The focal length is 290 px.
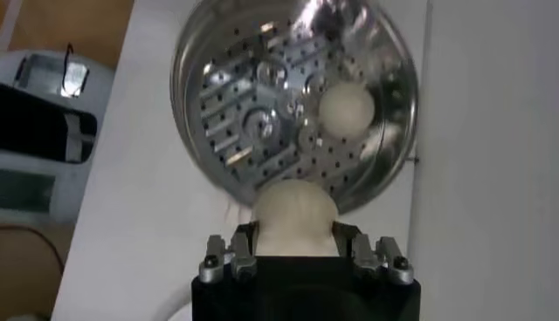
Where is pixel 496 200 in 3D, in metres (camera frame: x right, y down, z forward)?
(0.310, 0.056, 0.411)

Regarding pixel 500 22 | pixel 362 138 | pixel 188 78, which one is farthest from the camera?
pixel 500 22

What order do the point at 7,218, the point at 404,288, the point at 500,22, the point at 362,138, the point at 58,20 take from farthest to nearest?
the point at 58,20, the point at 7,218, the point at 500,22, the point at 362,138, the point at 404,288

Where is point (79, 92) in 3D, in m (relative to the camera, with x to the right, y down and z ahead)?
(-0.713, -0.241, 0.992)

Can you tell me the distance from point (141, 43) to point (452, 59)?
586mm

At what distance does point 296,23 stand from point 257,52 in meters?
0.073

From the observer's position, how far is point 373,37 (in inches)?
15.00

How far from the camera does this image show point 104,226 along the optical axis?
0.465m

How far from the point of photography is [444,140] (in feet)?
1.770

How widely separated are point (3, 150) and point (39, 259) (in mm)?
552

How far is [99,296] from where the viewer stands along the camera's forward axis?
45.1 cm

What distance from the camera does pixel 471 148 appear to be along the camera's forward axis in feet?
1.545

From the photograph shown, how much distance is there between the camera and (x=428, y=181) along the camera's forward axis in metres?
0.557

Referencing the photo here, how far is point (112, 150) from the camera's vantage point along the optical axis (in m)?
0.482

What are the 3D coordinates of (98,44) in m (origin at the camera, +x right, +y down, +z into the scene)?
(-0.780, -0.498, 1.198)

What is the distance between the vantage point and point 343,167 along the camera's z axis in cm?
39.9

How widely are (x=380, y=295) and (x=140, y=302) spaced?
18.05 inches

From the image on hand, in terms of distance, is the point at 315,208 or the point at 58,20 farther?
the point at 58,20

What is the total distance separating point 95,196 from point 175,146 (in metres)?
0.151

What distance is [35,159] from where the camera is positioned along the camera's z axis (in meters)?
0.892

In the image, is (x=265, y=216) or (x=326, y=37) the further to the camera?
(x=326, y=37)

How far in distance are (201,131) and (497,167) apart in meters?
0.426

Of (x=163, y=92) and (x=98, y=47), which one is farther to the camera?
(x=98, y=47)
